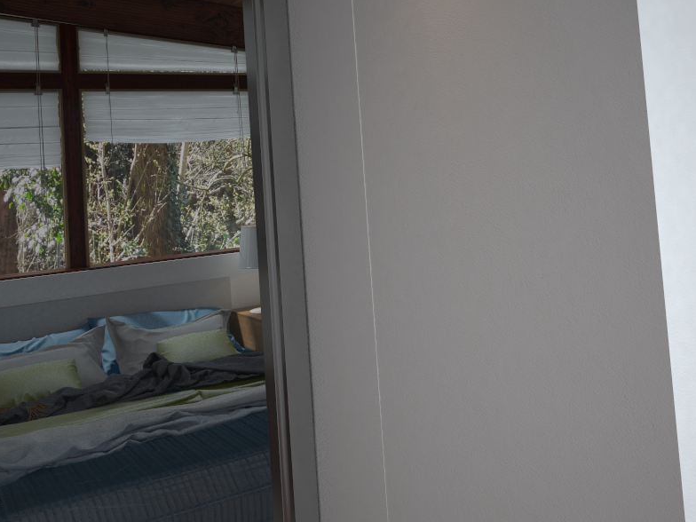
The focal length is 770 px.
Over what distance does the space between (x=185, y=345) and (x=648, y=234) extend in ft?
13.7

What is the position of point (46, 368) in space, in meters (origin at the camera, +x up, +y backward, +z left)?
(-0.56, -4.36, 1.60)

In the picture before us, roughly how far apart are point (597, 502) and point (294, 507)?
2.28 ft

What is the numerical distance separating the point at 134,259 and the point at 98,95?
115 cm

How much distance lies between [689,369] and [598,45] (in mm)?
338

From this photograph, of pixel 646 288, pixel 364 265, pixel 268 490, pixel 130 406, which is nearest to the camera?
pixel 646 288

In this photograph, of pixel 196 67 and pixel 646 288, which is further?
pixel 196 67

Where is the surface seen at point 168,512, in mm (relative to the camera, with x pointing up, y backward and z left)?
(-894, -3042, 648)

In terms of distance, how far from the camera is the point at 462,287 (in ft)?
3.40

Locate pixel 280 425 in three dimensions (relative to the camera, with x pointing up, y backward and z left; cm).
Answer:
(-29, -147, 12)

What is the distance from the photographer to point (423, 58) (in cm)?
105

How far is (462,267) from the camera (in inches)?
40.6

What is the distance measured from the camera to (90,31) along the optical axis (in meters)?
5.15

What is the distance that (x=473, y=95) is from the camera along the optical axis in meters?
0.97

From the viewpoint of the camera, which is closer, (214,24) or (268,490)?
(268,490)

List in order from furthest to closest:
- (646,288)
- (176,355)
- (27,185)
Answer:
(27,185), (176,355), (646,288)

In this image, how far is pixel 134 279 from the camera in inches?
209

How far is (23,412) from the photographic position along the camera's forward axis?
12.8ft

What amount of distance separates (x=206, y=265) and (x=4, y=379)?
163 cm

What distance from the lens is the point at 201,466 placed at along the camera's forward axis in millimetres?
3245

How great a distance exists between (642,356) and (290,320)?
74 cm

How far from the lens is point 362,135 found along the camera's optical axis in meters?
1.21

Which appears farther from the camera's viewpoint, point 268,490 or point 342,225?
point 268,490
